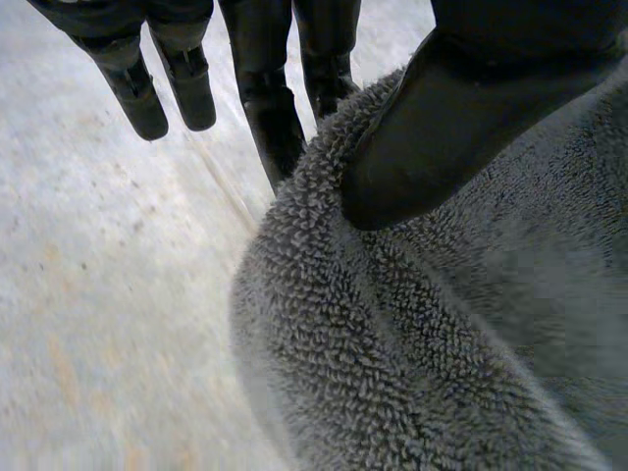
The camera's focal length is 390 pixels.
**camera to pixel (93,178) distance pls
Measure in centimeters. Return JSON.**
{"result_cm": 70.1}

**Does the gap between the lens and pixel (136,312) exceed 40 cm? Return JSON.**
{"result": true}

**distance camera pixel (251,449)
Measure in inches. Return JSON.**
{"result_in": 21.0}

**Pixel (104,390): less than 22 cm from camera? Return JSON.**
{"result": false}

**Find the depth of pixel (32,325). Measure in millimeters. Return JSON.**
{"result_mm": 571}

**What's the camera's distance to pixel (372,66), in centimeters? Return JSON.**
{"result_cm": 89.5}

